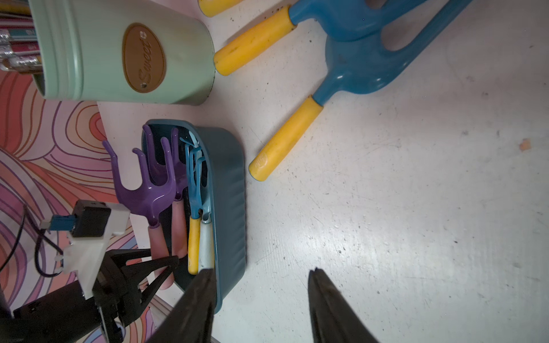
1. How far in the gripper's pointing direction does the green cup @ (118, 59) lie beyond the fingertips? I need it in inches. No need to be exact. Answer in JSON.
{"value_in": 5}
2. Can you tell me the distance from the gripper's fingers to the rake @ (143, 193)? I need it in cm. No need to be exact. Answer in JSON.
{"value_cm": 26}
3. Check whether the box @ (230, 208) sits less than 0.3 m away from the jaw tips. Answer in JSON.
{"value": true}
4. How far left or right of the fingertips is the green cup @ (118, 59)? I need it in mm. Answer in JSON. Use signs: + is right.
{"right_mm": -135}
